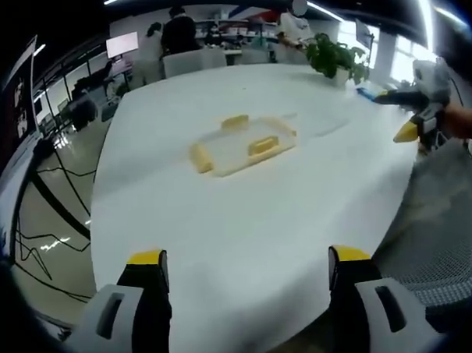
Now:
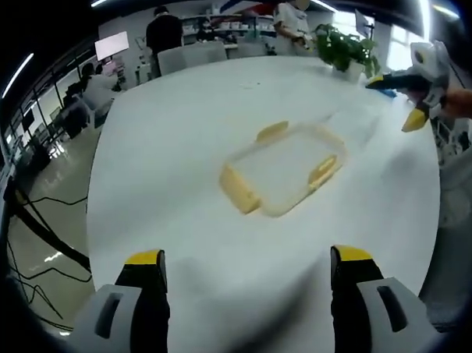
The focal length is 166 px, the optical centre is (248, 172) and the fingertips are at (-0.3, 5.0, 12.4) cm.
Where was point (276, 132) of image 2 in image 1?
[238, 123]
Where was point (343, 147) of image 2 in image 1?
[295, 137]
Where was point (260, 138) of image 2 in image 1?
[225, 126]
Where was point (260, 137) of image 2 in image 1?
[224, 126]
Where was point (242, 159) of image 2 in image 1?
[209, 142]
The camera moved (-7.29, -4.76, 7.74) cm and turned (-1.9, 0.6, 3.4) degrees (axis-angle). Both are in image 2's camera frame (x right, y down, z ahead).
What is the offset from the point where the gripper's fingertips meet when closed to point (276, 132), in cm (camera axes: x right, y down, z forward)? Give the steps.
Same point in image 1: (238, 123)
Lens distortion: small
Without the rotation = (238, 123) rotated by (1.9, -0.6, -3.4) degrees = (233, 118)
Parallax in x = 233 - 276 = -43 px
Pixels from centre = 233 - 248 = -15 px
Depth = (focal length · move right - pixels from centre · move ahead) / parallax = (166 · (-7.29) - (-15) · 7.74) / (-43) = (-1210.14 - (-116.1)) / (-43) = -1094.04 / (-43) = 25.4 cm
Right of the camera ≈ 4.4 cm
Down from the camera ≈ -6.4 cm
From the fingertips = (right, down, depth) - fingertips = (4.4, -6.4, 25.4) - (-0.3, 5.0, 12.4) = (4.7, -11.4, 13.0) cm
Between the fingers? no
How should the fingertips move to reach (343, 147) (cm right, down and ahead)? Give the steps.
Same point in image 1: (295, 137)
Lens distortion: too large to triangulate
Estimated depth ≈ 25.0 cm
Right of the camera ≈ 16.5 cm
Down from the camera ≈ -4.4 cm
From the fingertips = (right, down, depth) - fingertips = (16.5, -4.4, 25.0) - (-0.3, 5.0, 12.4) = (16.8, -9.4, 12.6) cm
Between the fingers? no
